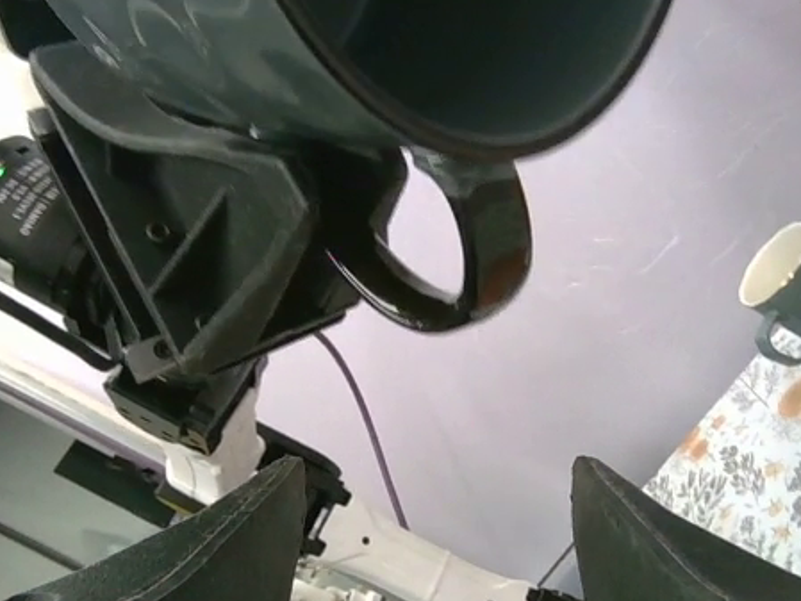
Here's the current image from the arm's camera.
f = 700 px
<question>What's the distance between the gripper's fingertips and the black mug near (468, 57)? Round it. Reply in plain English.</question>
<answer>Straight-line range from the fingertips to the black mug near (468, 57): 0.08 m.</answer>
